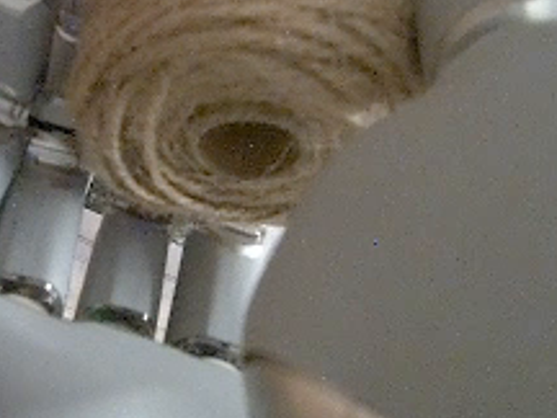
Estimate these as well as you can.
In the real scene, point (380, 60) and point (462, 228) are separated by 3.8 cm, point to point.
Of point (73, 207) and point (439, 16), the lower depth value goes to point (439, 16).
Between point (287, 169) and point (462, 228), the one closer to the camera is point (462, 228).
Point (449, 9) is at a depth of 8.4 cm.
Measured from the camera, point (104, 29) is 8.6 cm away.
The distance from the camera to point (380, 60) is 8.7 cm.
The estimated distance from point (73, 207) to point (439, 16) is 7.4 cm.
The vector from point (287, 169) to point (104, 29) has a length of 3.7 cm.
